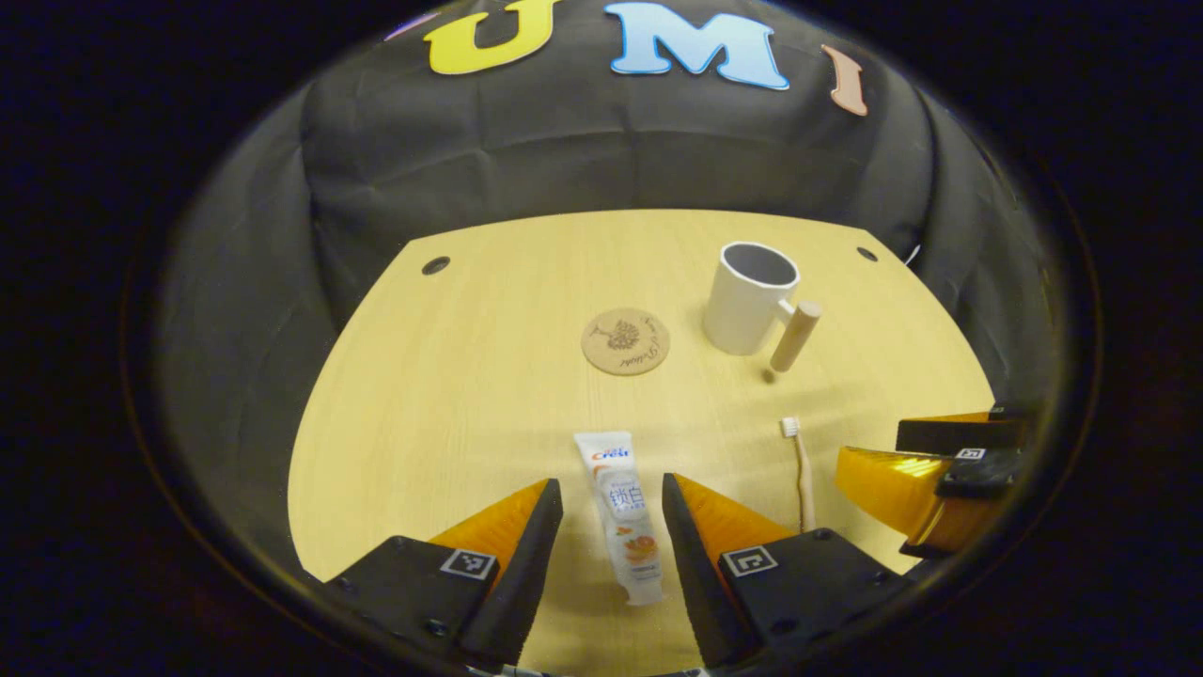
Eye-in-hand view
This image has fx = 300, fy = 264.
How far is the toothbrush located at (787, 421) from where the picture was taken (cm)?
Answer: 23.6 centimetres.
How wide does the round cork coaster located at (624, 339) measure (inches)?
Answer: About 3.8 inches across.
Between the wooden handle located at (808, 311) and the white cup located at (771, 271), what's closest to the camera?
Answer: That's the wooden handle.
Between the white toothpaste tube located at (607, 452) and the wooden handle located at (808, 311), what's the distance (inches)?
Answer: Straight line: 8.0 inches.
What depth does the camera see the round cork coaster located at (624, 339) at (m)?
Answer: Maybe 0.323 metres.
